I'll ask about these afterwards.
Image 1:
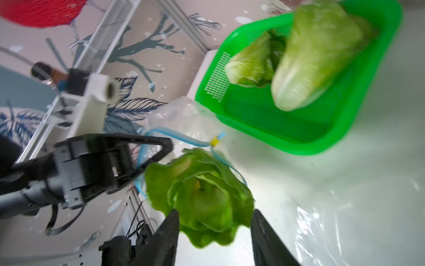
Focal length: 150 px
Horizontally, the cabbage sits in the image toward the right.
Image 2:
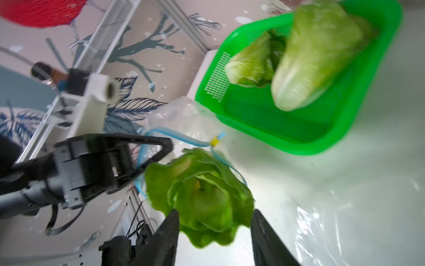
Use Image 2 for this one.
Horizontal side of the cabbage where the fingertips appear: left
